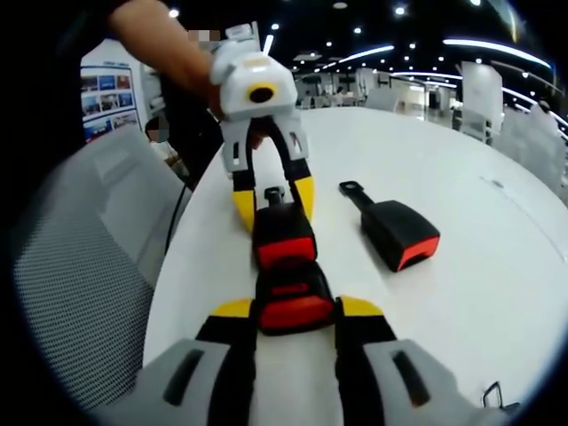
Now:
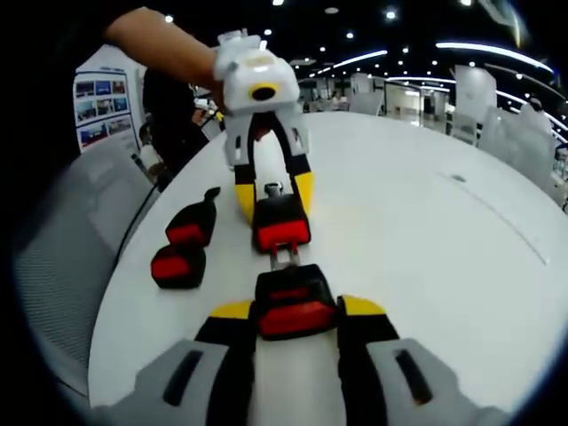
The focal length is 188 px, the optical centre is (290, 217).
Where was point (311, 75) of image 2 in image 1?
[316, 70]
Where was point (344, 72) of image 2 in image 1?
[349, 67]
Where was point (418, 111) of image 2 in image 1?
[423, 106]
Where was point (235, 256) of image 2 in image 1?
[358, 275]
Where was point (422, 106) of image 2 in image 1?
[427, 102]
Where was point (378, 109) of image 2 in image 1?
[394, 105]
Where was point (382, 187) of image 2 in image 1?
[448, 191]
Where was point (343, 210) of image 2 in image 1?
[432, 215]
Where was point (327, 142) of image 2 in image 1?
[369, 139]
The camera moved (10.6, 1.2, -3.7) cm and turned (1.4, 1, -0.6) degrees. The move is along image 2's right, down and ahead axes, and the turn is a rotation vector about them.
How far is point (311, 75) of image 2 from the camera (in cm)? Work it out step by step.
Same point in image 1: (316, 70)
Lens distortion: too large to triangulate
Depth ≈ 492.7 cm
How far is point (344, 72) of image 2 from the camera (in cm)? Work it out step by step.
Same point in image 1: (349, 67)
Lens distortion: too large to triangulate
Depth ≈ 457.5 cm
